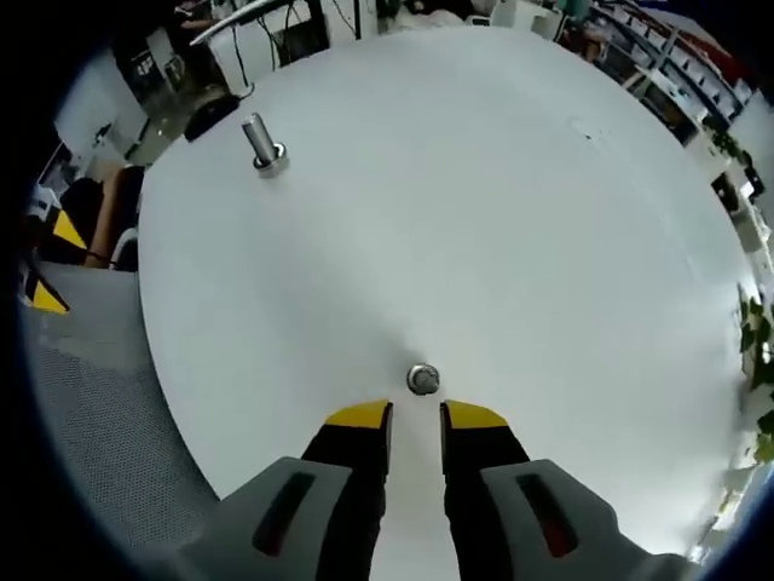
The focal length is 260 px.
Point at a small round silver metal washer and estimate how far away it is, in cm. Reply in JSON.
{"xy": [423, 379], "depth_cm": 15.5}
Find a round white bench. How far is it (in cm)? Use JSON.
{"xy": [508, 194], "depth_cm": 20.2}
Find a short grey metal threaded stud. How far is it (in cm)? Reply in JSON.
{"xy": [261, 143], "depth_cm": 17.7}
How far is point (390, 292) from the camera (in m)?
0.176
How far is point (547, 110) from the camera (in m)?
0.255
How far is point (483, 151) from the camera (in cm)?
21.8
